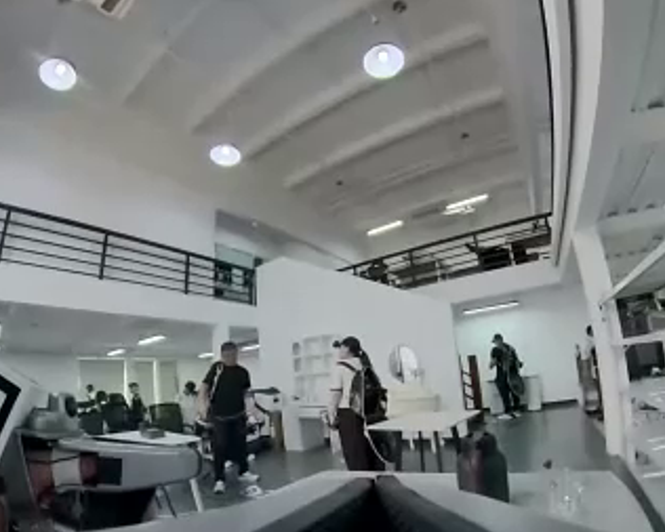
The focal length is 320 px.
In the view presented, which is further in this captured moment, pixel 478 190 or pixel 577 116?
pixel 478 190

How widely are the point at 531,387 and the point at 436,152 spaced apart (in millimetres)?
5563

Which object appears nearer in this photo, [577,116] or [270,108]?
[577,116]

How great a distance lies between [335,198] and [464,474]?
8418 millimetres

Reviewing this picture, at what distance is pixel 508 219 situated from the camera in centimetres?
816.5

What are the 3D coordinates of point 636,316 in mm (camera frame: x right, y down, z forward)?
(2252, 292, 1722)

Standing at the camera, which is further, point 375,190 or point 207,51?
point 375,190

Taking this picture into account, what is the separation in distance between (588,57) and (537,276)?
4606mm

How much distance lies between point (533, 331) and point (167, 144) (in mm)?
8103

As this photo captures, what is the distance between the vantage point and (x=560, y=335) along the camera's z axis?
5.081 metres

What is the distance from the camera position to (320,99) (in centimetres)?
593.9

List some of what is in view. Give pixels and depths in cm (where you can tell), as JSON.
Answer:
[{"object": "jar", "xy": [485, 465], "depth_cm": 60.1}, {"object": "glass cup", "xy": [569, 493]}]

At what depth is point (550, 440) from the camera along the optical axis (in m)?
2.941

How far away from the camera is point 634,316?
5.747 ft

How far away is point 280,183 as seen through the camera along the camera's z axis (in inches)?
319.03

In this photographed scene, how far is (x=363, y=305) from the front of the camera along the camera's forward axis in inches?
193.49

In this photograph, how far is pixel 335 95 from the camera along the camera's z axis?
584.8 cm

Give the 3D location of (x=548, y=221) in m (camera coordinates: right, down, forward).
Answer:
(4.011, -0.965, 5.227)
